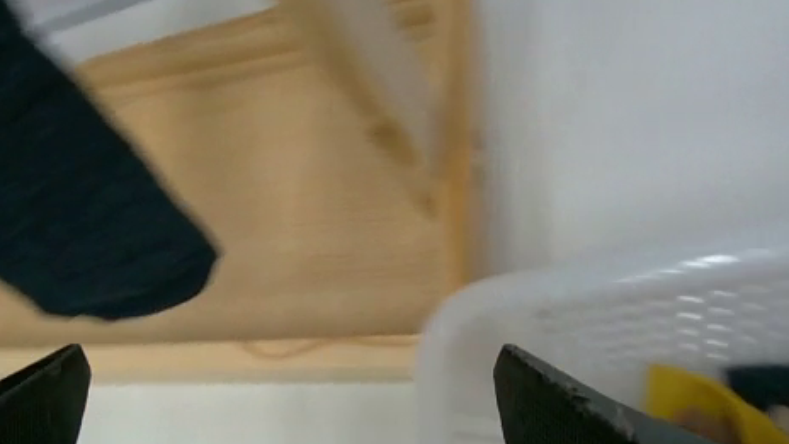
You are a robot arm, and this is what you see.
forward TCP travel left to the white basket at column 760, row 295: 7.1 cm
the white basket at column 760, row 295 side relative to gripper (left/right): right
